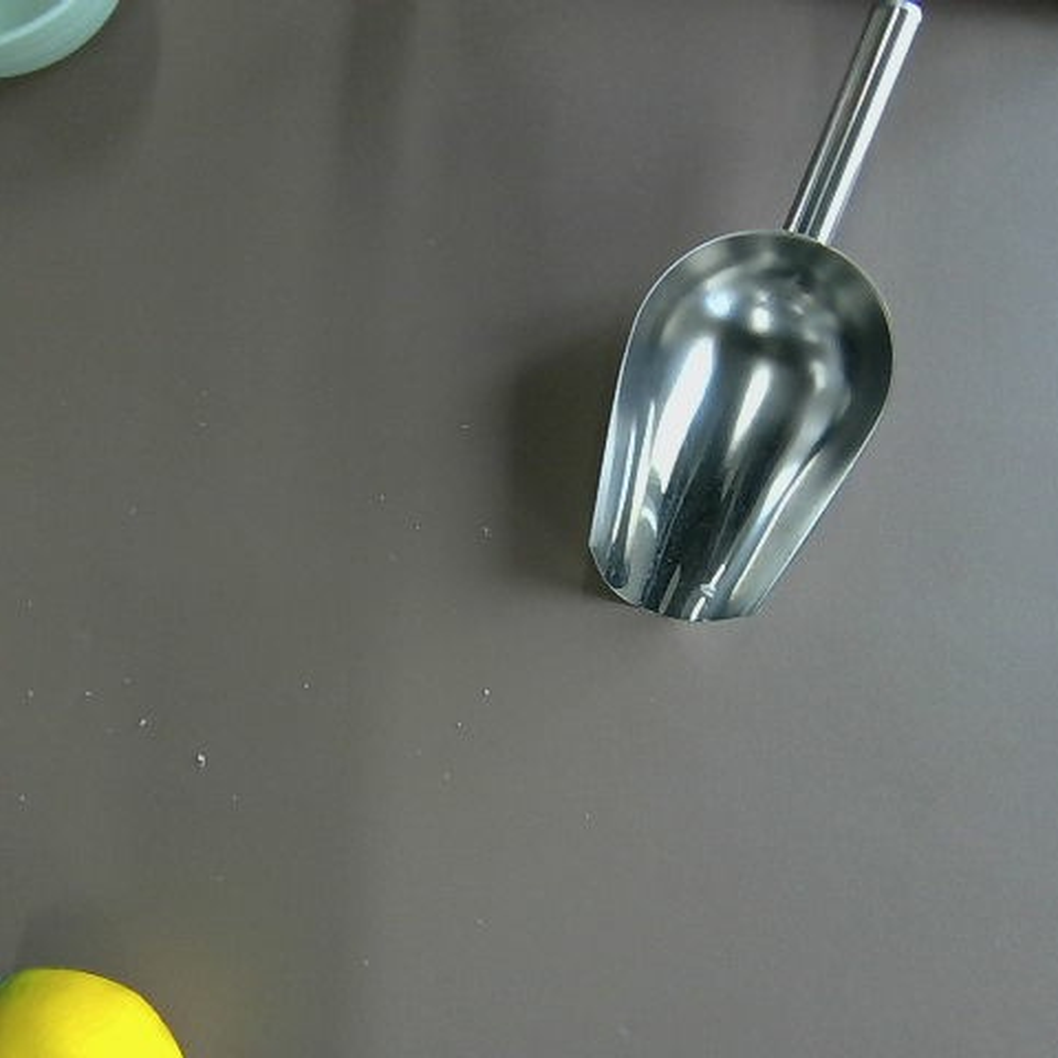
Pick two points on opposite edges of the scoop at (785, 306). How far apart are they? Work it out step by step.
Real size ≈ 8.6 cm
Edge pixels: (671, 268), (892, 342)
Size in the image = √((892 − 671)² + (342 − 268)²) = 233 px
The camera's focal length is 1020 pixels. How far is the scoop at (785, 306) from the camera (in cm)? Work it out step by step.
Depth = focal length × real size ÷ size in the image = 1020 × 8.6 ÷ 233 = 37.6 cm
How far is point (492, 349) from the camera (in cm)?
41.6
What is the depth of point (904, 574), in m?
0.410
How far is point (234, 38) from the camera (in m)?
0.428
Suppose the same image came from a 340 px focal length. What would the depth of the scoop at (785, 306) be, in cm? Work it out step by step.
Depth = focal length × real size ÷ size in the image = 340 × 8.6 ÷ 233 = 12.5 cm
